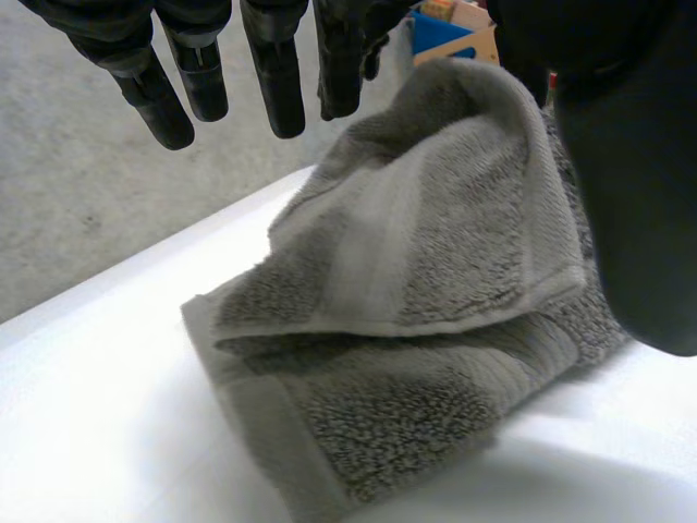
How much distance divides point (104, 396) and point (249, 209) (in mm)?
440

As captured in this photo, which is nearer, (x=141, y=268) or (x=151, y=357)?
(x=151, y=357)

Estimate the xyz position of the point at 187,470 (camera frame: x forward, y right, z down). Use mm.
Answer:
(286, -109, 138)

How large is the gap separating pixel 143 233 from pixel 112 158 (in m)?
0.123

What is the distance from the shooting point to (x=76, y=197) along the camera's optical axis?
617mm

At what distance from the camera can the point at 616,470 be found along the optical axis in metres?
0.255

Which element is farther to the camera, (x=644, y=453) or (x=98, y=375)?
(x=98, y=375)

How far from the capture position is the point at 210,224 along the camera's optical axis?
714 mm

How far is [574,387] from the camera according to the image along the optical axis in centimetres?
31.3

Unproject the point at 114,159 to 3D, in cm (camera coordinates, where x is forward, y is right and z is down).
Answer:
(65.6, -36.3, -16.3)

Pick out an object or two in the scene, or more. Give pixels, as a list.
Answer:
- towel (436, 272)

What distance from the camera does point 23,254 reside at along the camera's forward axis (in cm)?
56.9

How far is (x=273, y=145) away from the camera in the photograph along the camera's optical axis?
0.886 m

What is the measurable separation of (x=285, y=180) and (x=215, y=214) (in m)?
0.175

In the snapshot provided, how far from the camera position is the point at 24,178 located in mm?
571

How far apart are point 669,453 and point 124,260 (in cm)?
68.6

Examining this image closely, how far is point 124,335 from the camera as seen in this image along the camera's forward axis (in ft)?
1.444
